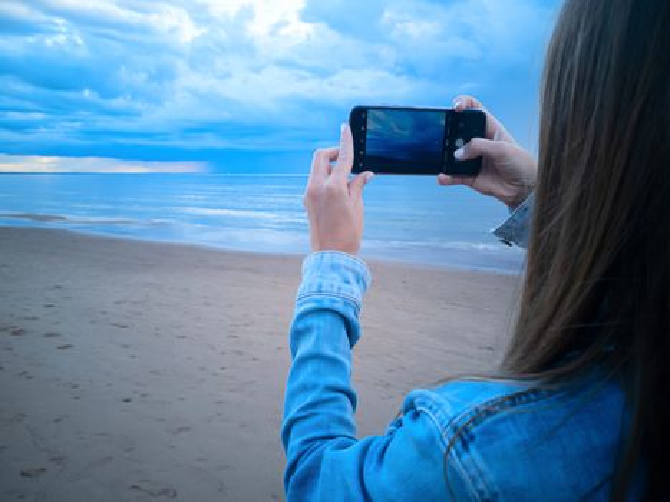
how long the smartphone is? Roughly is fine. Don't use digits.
Fourteen centimetres

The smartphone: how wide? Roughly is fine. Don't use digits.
Seven centimetres

